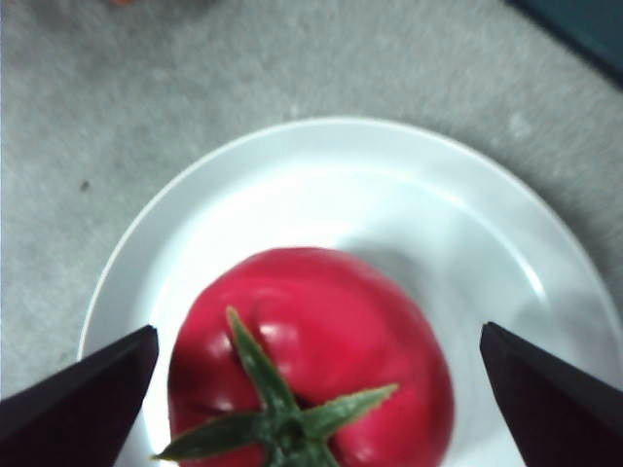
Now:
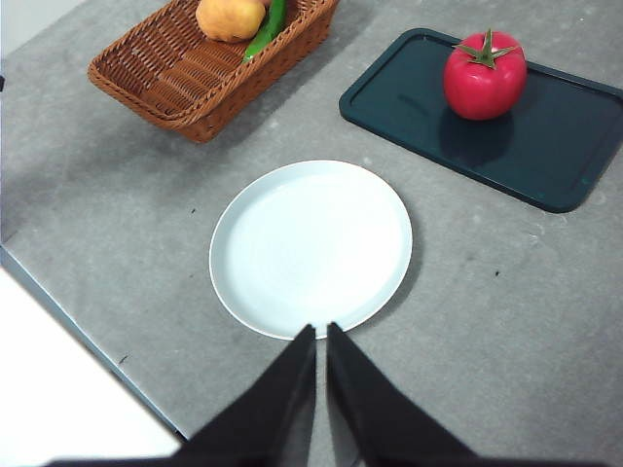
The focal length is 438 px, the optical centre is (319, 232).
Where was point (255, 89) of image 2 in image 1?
out of view
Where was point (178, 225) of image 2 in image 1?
[51, 214]
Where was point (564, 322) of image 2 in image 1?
out of view
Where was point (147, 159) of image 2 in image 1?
[13, 31]
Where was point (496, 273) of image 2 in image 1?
out of view
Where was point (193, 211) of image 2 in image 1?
[83, 185]
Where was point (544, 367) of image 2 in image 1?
out of view
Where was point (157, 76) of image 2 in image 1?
out of view
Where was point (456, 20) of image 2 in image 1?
out of view
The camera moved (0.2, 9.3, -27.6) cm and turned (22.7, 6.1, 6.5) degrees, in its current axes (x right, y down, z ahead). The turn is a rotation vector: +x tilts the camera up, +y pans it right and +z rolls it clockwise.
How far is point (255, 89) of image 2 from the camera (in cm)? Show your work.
Same point in image 1: out of view, so can't triangulate
Depth ≈ 51.6 cm
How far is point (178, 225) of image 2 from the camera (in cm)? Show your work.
Same point in image 1: (51, 214)
Lens distortion: small
With the camera's turn undone = (51, 214) rotated by (-22.7, -6.1, -6.5) degrees = (-35, 440)
Shift in y = 440 - 225 = 215 px
Pixels from centre = 440 - 232 = 208 px
Depth = (focal length * move down - pixels from centre * move ahead) / shift = (438 * 9.3 - 208 * (-27.6)) / 215 = (4073.4 - (-5740.8)) / 215 = 9814.2 / 215 = 45.6 cm
